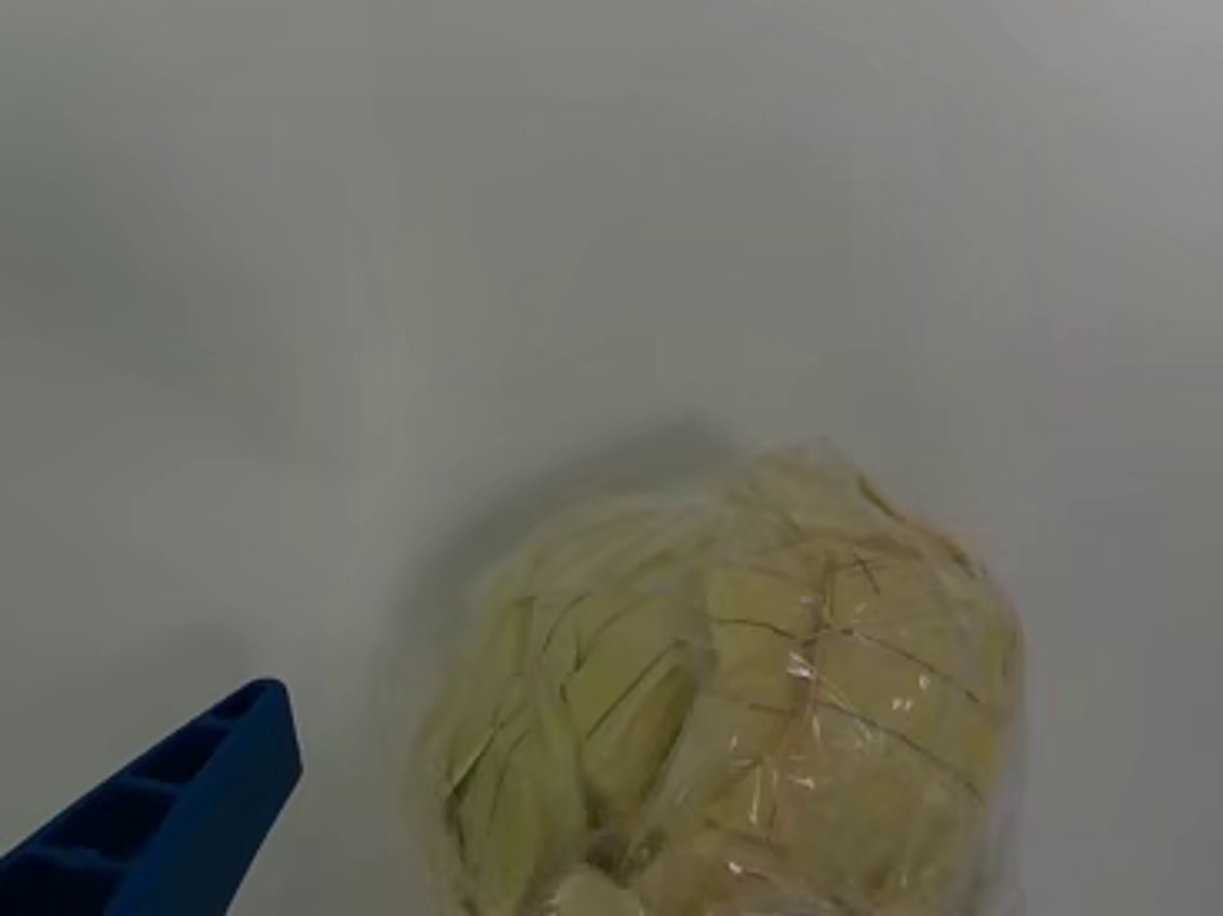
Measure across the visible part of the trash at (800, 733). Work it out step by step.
Physical span ≈ 6.4 cm
Endpoints: (438, 854), (1020, 661)
Span in the image = √((1020 - 438)² + (854 - 661)²) = 613 px
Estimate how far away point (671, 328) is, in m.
0.19
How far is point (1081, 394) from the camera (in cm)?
19.9
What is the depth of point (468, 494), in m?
0.17
